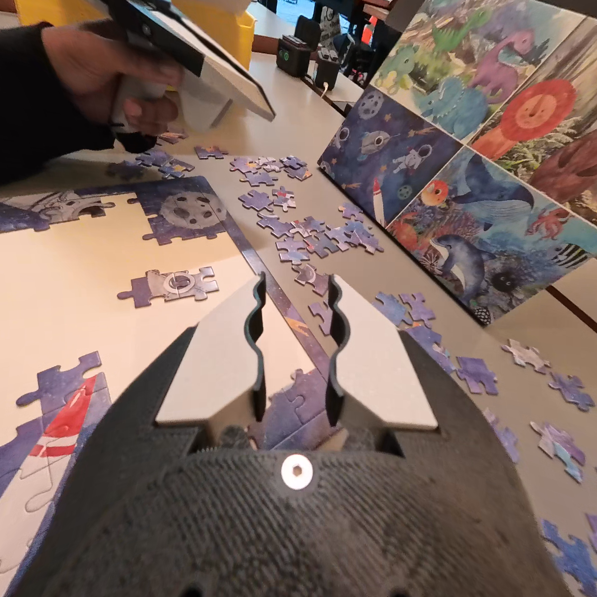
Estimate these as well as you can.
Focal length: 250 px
the depth at the black sleeve near (x=29, y=106) in inches? Answer: 8.0 in
Of pixel (x=578, y=280) and pixel (x=387, y=259), which is a longer way from the camera? Answer: pixel (x=578, y=280)
Pixel (x=183, y=215) — depth in inches? Answer: 10.0 in
Distance of pixel (x=277, y=182) from the lens in inches? Answer: 12.9 in
Camera distance of pixel (x=317, y=161) in inches? Answer: 14.4 in
camera to pixel (x=519, y=440) distance pls
Use inches. Answer: 7.6 in
please estimate depth for pixel (x=541, y=74)
Use inches. Answer: 8.7 in
